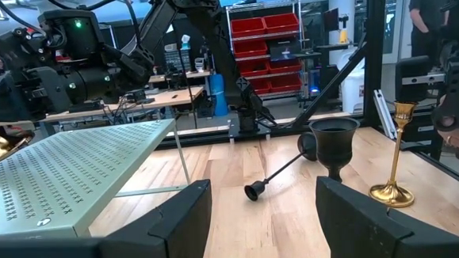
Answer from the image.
Fingers up or down in cam image for the gold candle stick holder at pixel (388, 193) ... down
the gold candle stick holder at pixel (388, 193) left or right of hand ... right
forward gap from the fingertips along the approach axis to the gold candle stick holder at pixel (388, 193) (centimeters) ... 27
